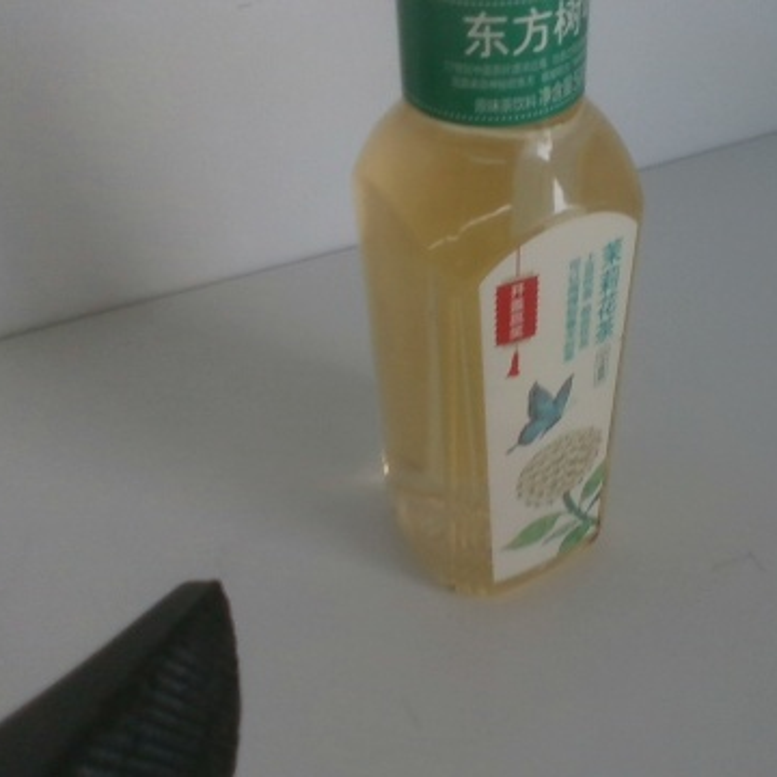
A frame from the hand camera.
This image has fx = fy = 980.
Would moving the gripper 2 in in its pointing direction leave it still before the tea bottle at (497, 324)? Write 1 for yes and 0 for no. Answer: 1
